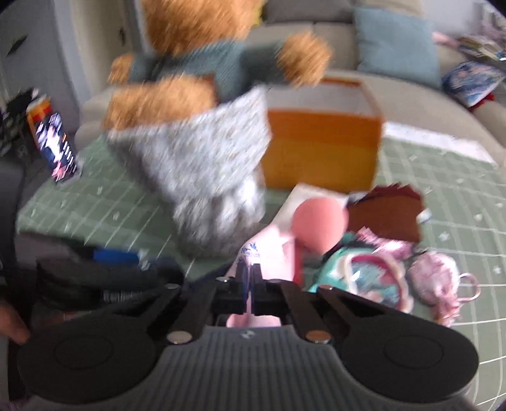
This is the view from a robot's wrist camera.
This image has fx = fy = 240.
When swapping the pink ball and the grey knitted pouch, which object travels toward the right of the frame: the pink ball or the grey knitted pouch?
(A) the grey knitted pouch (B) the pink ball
A
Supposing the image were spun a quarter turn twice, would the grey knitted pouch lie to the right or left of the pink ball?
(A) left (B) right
B
